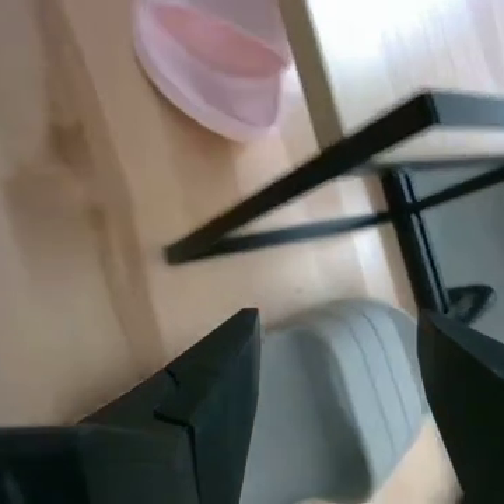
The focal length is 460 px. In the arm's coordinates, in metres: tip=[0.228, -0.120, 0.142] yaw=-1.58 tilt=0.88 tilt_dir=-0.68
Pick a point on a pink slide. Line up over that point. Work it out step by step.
Pink slide: pixel (212, 42)
Where the gripper would land: (138, 356)
Gap right in the image ≈ 0.014 m
Gap up in the image ≈ 0.179 m
Image right, in the arm's axes = (cos(yaw), sin(yaw)) = (cos(-1.58), sin(-1.58)) = (-0.009, -1.000)
Image up, in the arm's axes = (-sin(yaw), cos(yaw)) = (1.000, -0.009)
Move = gap right · image right + gap up · image up = 0.014 · (-0.009, -1.000) + 0.179 · (1.000, -0.009) = (0.179, -0.016) m
New position = tip + move = (0.228, -0.120) + (0.179, -0.016) = (0.407, -0.136) m
Length of the move = √(0.179² + (-0.016)²) = 0.180 m
Lined up before the move (within 0.02 m)? 0.180 ≥ 0.02, so no
